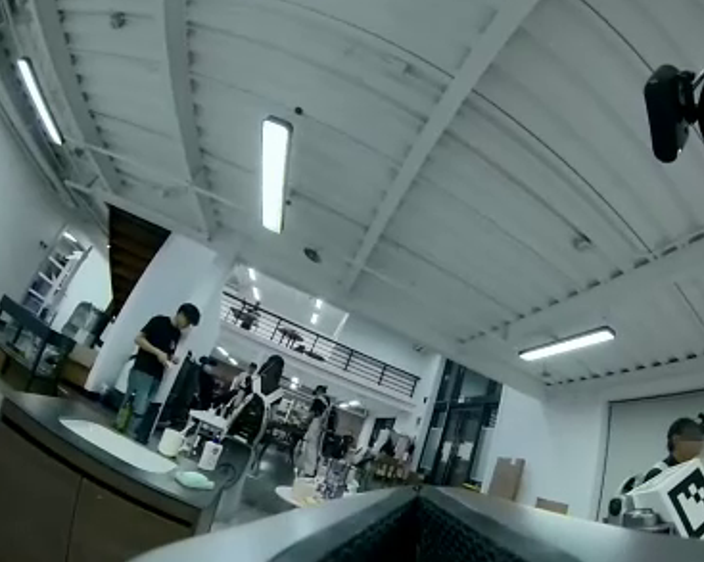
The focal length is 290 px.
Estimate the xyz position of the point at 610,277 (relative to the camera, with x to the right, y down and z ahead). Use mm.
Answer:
(2119, -138, 1840)

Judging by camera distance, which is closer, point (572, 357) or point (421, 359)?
point (572, 357)

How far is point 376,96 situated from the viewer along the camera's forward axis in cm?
173.6

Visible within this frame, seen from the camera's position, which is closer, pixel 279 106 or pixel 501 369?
pixel 279 106

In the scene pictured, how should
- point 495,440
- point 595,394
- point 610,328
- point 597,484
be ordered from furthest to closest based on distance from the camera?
point 495,440
point 595,394
point 597,484
point 610,328

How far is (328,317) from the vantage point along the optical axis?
5.314 meters

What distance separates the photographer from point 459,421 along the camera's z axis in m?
5.171

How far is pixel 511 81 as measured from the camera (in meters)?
1.296

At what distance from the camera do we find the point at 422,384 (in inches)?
204.12

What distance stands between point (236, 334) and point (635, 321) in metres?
6.291

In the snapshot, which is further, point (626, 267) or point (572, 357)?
point (572, 357)

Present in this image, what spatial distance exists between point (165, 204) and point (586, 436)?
264.07 inches

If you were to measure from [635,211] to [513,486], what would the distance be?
427.2 cm

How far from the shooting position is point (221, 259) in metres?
3.705

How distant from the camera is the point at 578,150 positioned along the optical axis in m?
1.354

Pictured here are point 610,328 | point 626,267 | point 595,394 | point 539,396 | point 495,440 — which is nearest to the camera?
point 626,267

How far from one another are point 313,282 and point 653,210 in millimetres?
3496

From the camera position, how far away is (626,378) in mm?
2656

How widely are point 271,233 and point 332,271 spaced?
34.59 inches

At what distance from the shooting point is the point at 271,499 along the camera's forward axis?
2868mm

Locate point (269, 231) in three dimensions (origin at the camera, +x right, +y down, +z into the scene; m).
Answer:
(-0.988, -0.608, 3.561)

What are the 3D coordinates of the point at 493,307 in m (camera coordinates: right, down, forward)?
(1.561, 0.258, 2.937)

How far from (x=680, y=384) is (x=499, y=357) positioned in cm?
255.0
